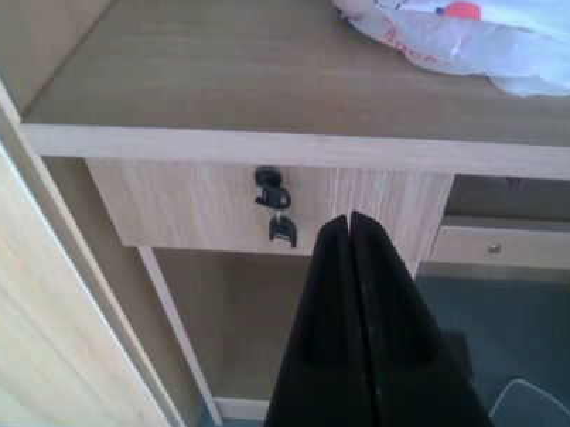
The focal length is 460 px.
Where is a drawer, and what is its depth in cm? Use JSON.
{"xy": [181, 204], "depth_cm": 39.8}
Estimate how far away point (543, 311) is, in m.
1.098
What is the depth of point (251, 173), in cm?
36.8
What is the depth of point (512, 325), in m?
1.075
